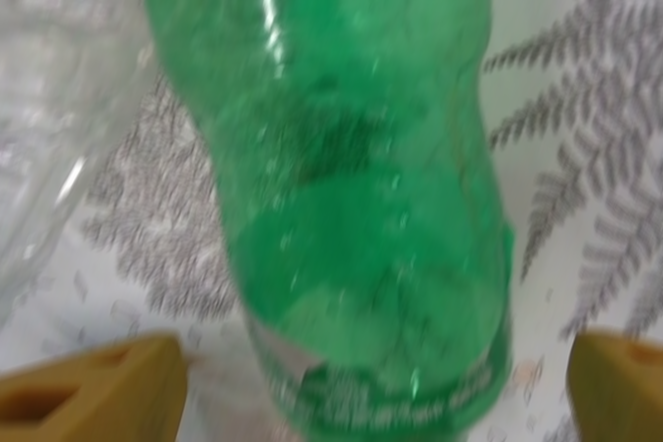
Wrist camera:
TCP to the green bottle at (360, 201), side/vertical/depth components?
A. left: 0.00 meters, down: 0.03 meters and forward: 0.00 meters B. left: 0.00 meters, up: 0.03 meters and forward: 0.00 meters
B. left: 0.00 meters, up: 0.03 meters and forward: 0.00 meters
